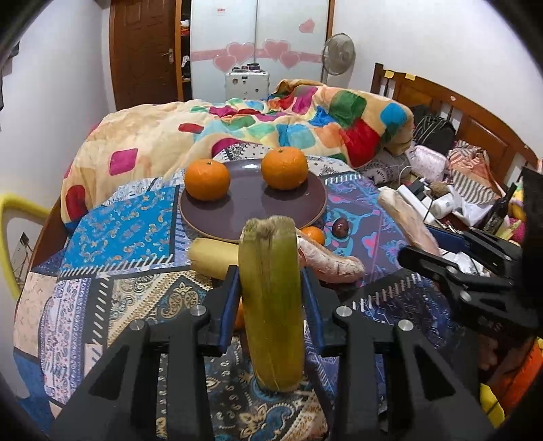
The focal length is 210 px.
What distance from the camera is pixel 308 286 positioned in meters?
0.096

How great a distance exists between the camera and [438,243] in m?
0.152

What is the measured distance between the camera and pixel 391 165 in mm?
669

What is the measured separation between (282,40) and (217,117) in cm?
156.6

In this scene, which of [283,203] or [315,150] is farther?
[315,150]

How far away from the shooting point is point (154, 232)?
23.8 centimetres

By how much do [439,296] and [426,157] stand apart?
0.839 m

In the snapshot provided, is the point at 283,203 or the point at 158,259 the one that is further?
the point at 283,203

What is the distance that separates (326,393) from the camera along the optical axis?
0.363 feet

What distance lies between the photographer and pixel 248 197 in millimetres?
287

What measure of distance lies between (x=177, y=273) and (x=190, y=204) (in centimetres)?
10.0

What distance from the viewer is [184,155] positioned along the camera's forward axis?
483 mm

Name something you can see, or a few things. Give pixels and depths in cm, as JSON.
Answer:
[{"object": "yellow-green pomelo rind wedge", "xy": [272, 305], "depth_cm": 9.8}, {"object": "blue patterned cloth", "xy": [119, 231], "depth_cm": 23.4}, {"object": "colourful quilt", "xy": [288, 129], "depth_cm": 61.3}, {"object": "dark purple plate", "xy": [251, 207], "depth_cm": 27.1}, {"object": "dark round fruit", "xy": [340, 227], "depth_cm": 23.9}]

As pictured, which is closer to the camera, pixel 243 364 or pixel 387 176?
pixel 243 364

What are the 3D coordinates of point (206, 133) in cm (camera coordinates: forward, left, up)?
(48.4, 16.8, 21.8)

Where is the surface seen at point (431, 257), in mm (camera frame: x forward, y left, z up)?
(118, -116, -28)

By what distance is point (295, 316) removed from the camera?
102mm

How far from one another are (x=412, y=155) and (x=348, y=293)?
0.917 meters
